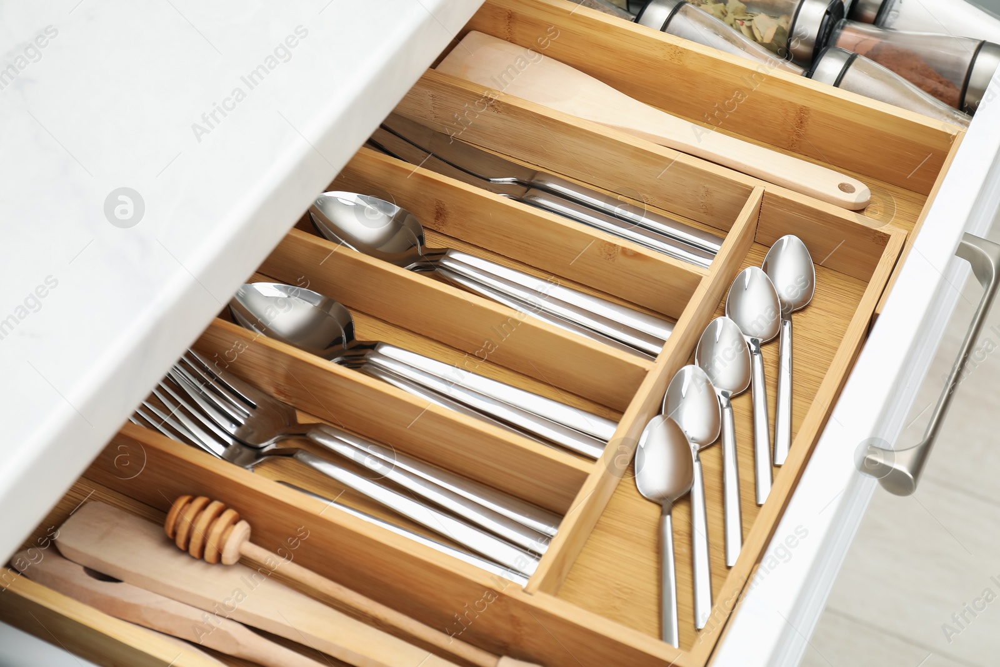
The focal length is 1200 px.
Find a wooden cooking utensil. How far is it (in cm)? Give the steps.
Position in the image: (638, 118)
Edge pixels: (452, 49), (869, 199)
Span in pixels = sqrt((869 - 452)^2 + (199 - 49)^2) = 443 px
True span ≈ 24.2 cm
Depth = focal length * true span / span in pixels = 1200 * 24.2 / 443 = 65.6 cm
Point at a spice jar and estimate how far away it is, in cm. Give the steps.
Position in the image: (878, 84)
Edge pixels: (816, 58), (968, 120)
Span in pixels = sqrt((968 - 816)^2 + (120 - 58)^2) = 164 px
True span ≈ 9.1 cm
Depth = focal length * true span / span in pixels = 1200 * 9.1 / 164 = 66.6 cm
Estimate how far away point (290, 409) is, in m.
0.57
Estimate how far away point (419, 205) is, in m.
0.63
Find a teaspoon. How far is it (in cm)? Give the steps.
Position in the image: (701, 435)
Edge pixels: (689, 365), (703, 627)
Span in pixels = sqrt((703 - 689)^2 + (627 - 365)^2) = 262 px
True span ≈ 12.4 cm
Depth = focal length * true span / span in pixels = 1200 * 12.4 / 262 = 56.8 cm
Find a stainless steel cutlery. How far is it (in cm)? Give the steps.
Position in the image: (396, 475)
Edge pixels: (156, 388), (546, 544)
Span in pixels = sqrt((546 - 156)^2 + (544 - 388)^2) = 420 px
True span ≈ 19.2 cm
Depth = focal length * true span / span in pixels = 1200 * 19.2 / 420 = 54.9 cm
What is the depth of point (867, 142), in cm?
64.2
